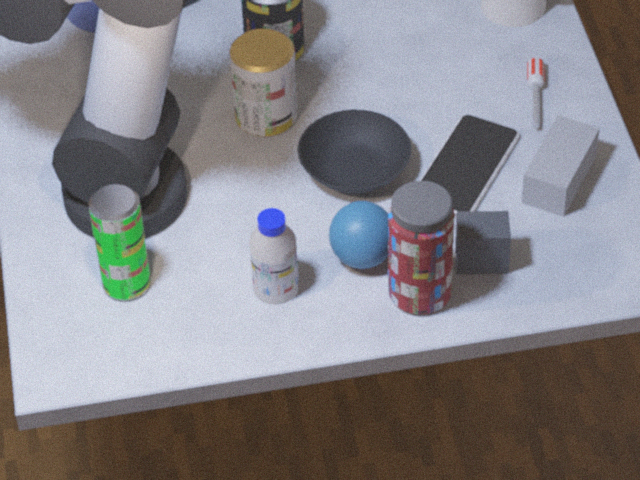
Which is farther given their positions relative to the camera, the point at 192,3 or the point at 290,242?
the point at 192,3

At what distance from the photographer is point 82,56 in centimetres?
229.4

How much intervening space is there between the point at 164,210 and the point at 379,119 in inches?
11.06

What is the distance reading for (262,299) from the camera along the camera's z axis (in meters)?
2.02

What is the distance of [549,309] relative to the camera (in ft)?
6.56

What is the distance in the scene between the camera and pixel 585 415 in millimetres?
3039

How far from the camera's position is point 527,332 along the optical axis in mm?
1981

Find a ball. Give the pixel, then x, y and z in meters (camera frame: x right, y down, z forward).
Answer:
[360,234], at (0.043, -0.006, 1.994)

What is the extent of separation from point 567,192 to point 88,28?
0.65 meters

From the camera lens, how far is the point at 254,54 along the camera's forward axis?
2.12 m

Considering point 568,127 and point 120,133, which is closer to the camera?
point 120,133

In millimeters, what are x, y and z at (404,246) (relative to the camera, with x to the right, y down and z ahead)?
(87, 7, 1921)

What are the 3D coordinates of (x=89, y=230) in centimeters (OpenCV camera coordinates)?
(-25.7, -1.1, 207.8)

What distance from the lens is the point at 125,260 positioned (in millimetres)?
1973

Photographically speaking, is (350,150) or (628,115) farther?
(628,115)

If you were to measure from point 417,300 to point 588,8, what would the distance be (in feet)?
6.14

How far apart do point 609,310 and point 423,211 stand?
9.78 inches

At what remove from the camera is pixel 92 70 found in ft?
6.42
